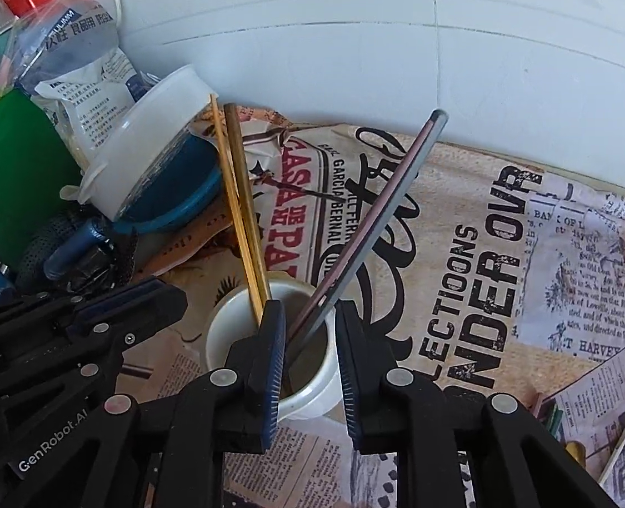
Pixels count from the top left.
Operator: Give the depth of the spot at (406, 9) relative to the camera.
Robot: Close to 21.7 cm.
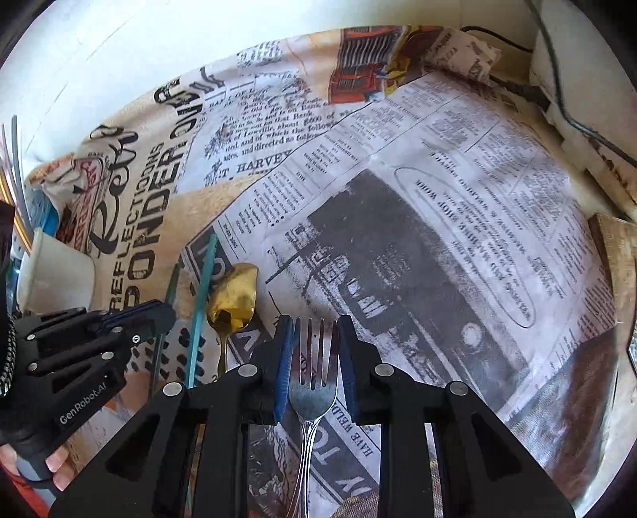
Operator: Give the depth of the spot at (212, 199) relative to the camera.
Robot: Close to 18.2 cm.
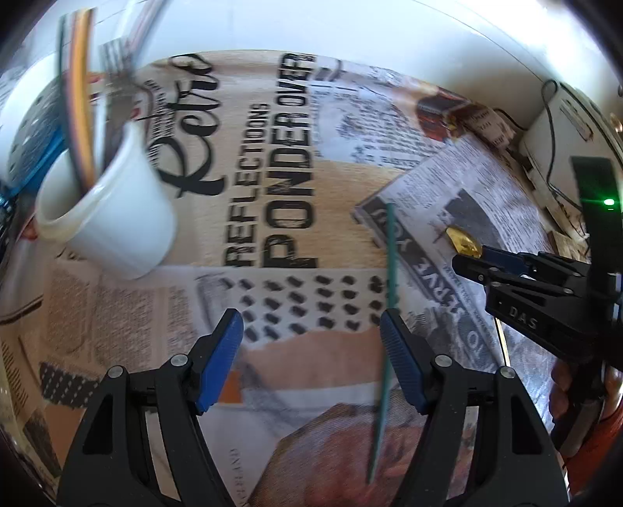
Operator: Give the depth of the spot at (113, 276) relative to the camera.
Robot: Close to 14.8 cm.
